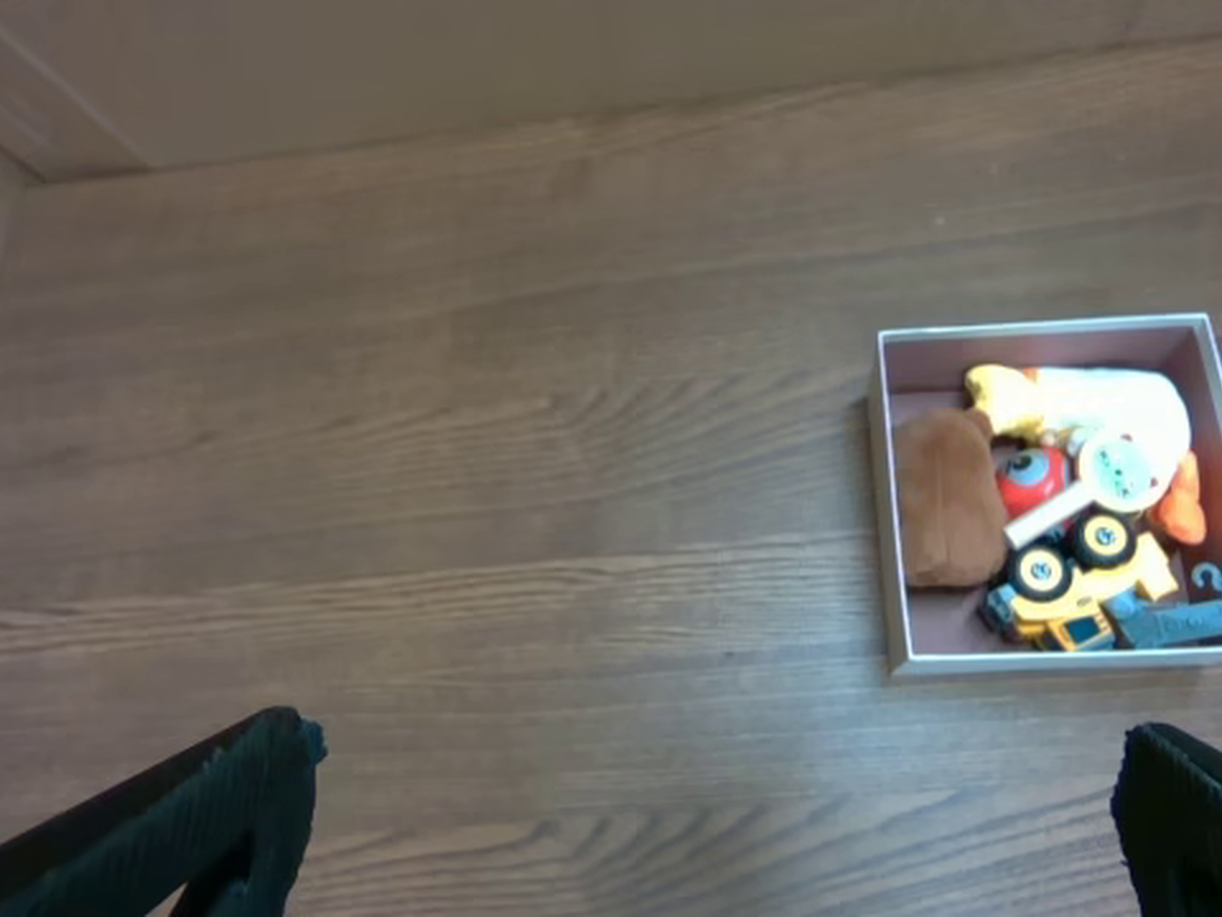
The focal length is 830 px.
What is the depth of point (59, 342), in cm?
64.9
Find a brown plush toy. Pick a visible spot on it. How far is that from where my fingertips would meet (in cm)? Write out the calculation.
Where the fingertips would meet: pixel (713, 753), depth ≈ 9.5 cm
Brown plush toy: pixel (953, 510), depth ≈ 46.1 cm
Ahead = object depth - fingertip depth = 46.1 - 9.5 = 36.6 cm
Right of the fingertips ≈ 13.0 cm
Down from the fingertips ≈ -0.6 cm
Total distance = √(ahead² + right² + down²) = √(36.6² + 13.0² + (-0.6)²) = 38.8 cm
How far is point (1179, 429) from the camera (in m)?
0.476
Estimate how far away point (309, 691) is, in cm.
53.9
